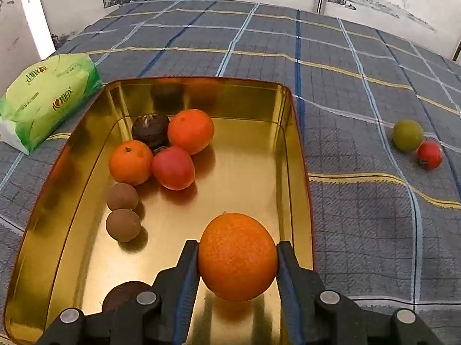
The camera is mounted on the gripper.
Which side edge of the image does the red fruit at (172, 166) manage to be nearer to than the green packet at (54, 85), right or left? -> Right
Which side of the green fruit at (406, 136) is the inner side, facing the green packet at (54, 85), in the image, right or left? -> Left
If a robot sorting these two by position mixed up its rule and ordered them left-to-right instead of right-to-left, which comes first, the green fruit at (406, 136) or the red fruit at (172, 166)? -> The red fruit
